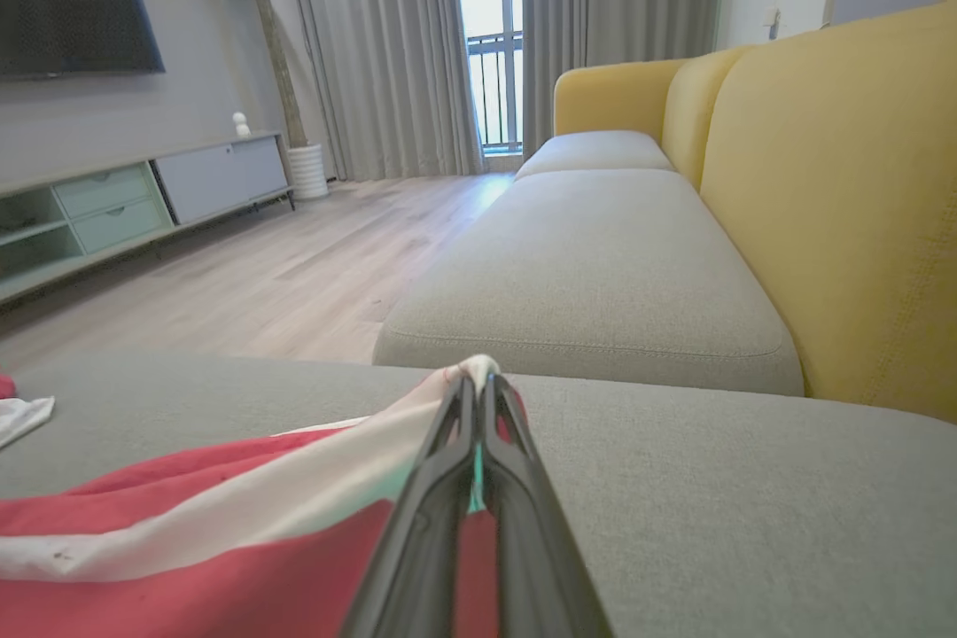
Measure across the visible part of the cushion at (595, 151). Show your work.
Real span ≈ 50.4 cm
Opposite edges: (532, 156), (659, 148)
Span in pixels = √((659 - 532)² + (156 - 148)²) = 127 px
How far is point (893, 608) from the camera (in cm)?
20.8
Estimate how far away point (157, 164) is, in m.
2.040
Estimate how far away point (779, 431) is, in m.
0.330
